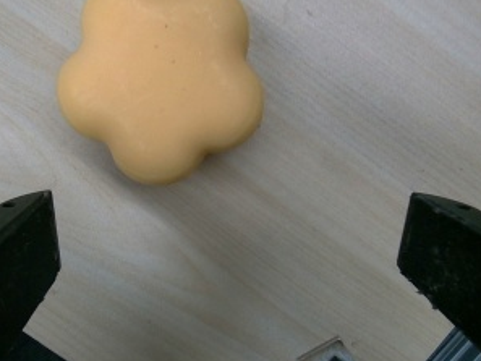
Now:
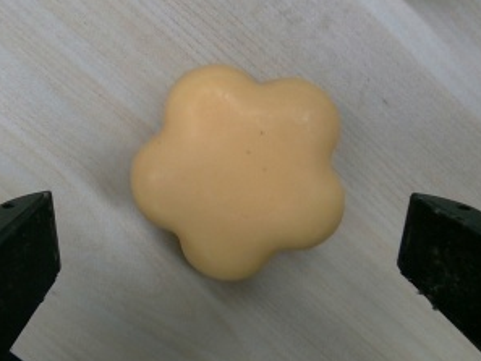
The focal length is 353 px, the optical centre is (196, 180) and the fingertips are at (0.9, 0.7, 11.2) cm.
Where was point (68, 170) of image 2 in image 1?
[16, 113]
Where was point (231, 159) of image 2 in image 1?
[141, 55]
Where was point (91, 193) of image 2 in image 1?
[39, 133]
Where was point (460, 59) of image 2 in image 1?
out of view
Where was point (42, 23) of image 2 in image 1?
out of view
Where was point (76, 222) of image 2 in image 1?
[28, 163]
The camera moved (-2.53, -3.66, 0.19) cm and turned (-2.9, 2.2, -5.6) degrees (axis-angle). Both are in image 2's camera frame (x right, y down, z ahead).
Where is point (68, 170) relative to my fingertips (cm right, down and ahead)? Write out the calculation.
In image 1: (16, 113)
Lens distortion: small
Corrected for the turn = (16, 113) rotated by (2.9, -2.2, 5.6) degrees = (5, 74)
Parallax in y = 74 − 170 = -96 px
Pixels from centre = 74 − 180 = -106 px
Depth = (focal length × move down − pixels from centre × move ahead) / parallax = (353 × (-3.66) − (-106) × 0.19) / (-96) = (-1291.98 − (-20.14)) / (-96) = -1271.84 / (-96) = 13.2 cm
Right of the camera = (x − centre x) × depth / focal length = (68 − 196) × 13.2 / 353 = -4.8 cm
Down from the camera = (y − centre y) × depth / focal length = (170 − 180) × 13.2 / 353 = -0.4 cm
Offset = (right, down, depth) − fingertips = (-4.8, -0.4, 13.2) − (0.9, 0.7, 11.2) = (-5.7, -1.1, 2.0) cm
Between the fingers? no
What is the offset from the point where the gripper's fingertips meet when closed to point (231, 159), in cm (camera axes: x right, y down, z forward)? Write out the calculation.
In image 1: (141, 55)
Lens distortion: small
Corrected for the turn = (141, 55) rotated by (2.9, -2.2, 5.6) degrees = (140, 28)
Parallax in y = 28 − 159 = -131 px
Pixels from centre = 28 − 180 = -152 px
Depth = (focal length × move down − pixels from centre × move ahead) / parallax = (353 × (-3.66) − (-152) × 0.19) / (-131) = (-1291.98 − (-28.88)) / (-131) = -1263.1 / (-131) = 9.6 cm
Right of the camera = (x − centre x) × depth / focal length = (231 − 196) × 9.6 / 353 = 1.0 cm
Down from the camera = (y − centre y) × depth / focal length = (159 − 180) × 9.6 / 353 = -0.6 cm
Offset = (right, down, depth) − fingertips = (1.0, -0.6, 9.6) − (0.9, 0.7, 11.2) = (0.1, -1.3, -1.6) cm
Between the fingers? maybe
